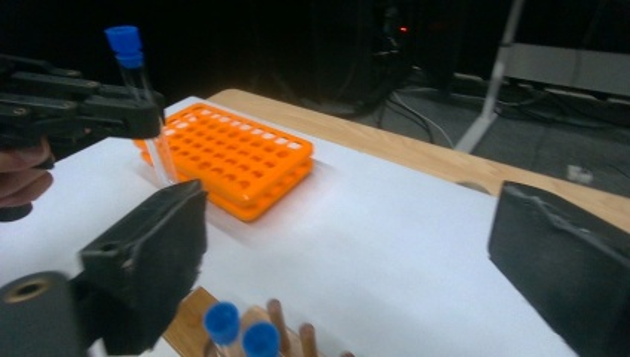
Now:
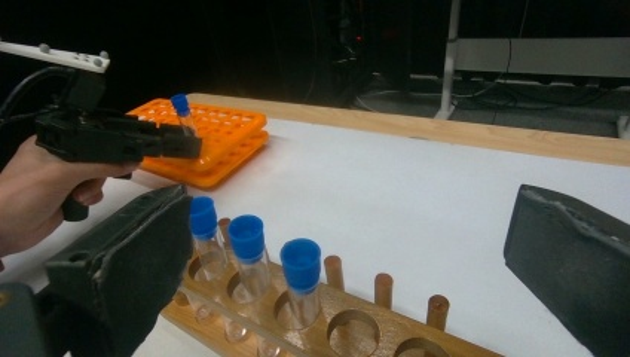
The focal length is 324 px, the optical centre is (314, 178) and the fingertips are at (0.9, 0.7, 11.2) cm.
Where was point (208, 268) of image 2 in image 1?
out of view
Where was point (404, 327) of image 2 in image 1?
out of view
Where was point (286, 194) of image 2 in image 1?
[329, 240]
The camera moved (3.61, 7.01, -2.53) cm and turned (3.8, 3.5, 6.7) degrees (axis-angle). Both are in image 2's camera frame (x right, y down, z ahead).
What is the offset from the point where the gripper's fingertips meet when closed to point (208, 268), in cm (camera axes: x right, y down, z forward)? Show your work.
In image 1: out of view, so can't triangulate
Estimated depth ≈ 17.6 cm
Right of the camera = (x - centre x) · depth / focal length = (208 - 314) · 17.6 / 324 = -5.8 cm
Down from the camera = (y - centre y) · depth / focal length = (268 - 178) · 17.6 / 324 = 4.9 cm
Offset = (right, down, depth) - fingertips = (-5.8, 4.9, 17.6) - (0.9, 0.7, 11.2) = (-6.7, 4.2, 6.4) cm
Would the fingertips close on that exact spot? no
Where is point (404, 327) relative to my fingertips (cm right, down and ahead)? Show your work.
In image 1: out of view, so can't triangulate
Estimated depth ≈ 13.9 cm
Right of the camera = (x - centre x) · depth / focal length = (404 - 314) · 13.9 / 324 = 3.9 cm
Down from the camera = (y - centre y) · depth / focal length = (327 - 178) · 13.9 / 324 = 6.4 cm
Offset = (right, down, depth) - fingertips = (3.9, 6.4, 13.9) - (0.9, 0.7, 11.2) = (3.0, 5.7, 2.7) cm
Would the fingertips close on that exact spot? no
